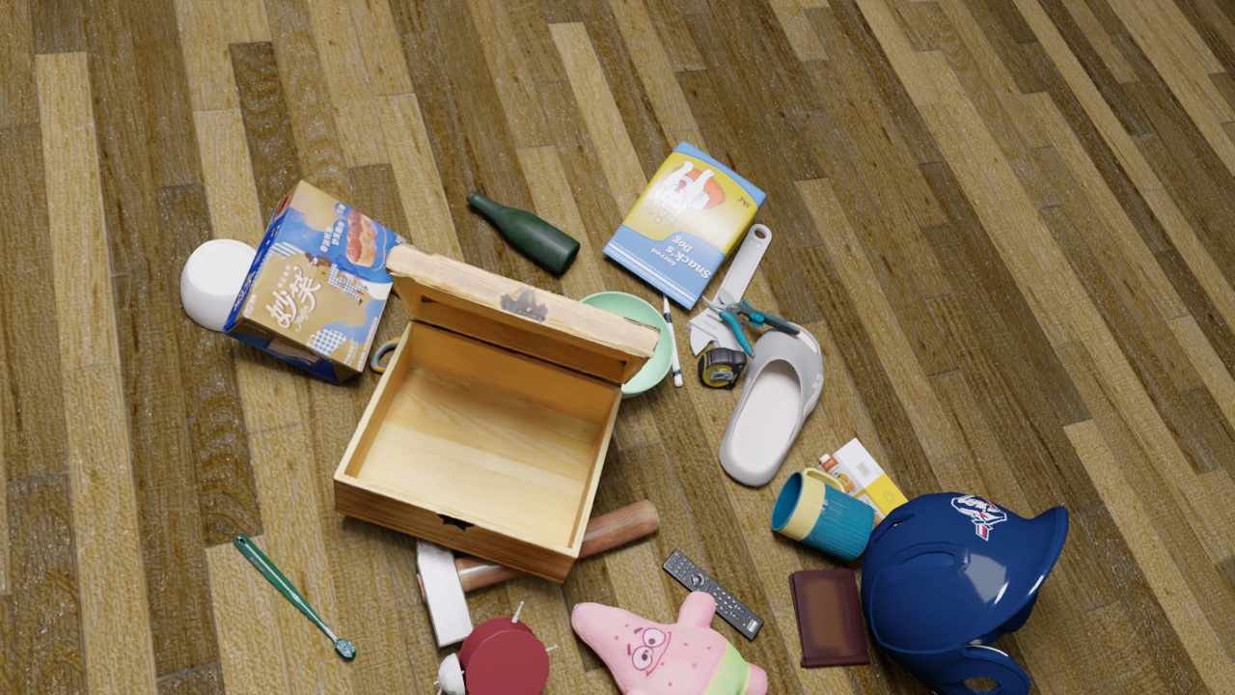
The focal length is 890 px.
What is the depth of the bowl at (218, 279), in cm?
110.5
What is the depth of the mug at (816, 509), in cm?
114.5
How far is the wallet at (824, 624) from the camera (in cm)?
110.9
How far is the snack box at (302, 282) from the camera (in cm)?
109.7
